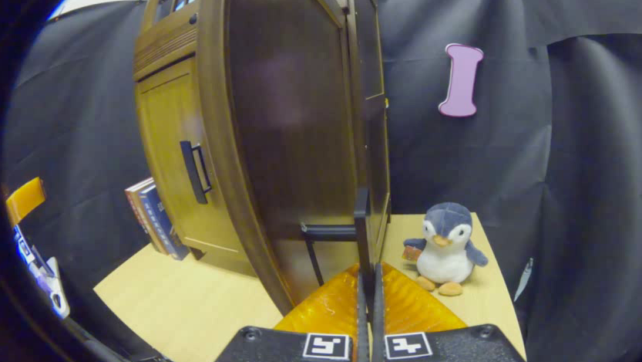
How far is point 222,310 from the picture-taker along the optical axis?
0.492m

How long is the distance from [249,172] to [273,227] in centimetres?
4.7

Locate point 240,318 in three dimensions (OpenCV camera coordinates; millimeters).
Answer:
(-204, 358, 467)

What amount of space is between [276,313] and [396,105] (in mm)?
786

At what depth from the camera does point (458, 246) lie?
407 mm

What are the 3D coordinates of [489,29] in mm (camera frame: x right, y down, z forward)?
(564, -615, 554)

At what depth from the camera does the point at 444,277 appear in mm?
439

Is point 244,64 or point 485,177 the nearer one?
point 244,64

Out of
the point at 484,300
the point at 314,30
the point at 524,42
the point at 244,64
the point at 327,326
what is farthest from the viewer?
the point at 524,42

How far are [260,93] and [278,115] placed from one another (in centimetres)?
2.7

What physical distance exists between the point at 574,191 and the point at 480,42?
661 millimetres

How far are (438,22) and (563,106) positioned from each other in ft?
1.771

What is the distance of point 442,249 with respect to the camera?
0.423 metres

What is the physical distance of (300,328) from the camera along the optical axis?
0.079 meters

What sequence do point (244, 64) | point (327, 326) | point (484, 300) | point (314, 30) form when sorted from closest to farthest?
1. point (327, 326)
2. point (244, 64)
3. point (314, 30)
4. point (484, 300)

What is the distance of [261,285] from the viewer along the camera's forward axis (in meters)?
0.578

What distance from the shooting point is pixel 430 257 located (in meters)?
0.455

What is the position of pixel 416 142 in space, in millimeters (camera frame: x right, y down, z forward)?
(334, -154, 805)

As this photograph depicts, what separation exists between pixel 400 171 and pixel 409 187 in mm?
85

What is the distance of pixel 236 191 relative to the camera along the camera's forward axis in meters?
0.127

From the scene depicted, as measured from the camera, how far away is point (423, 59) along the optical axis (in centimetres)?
67.8

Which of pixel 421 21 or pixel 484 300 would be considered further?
pixel 421 21
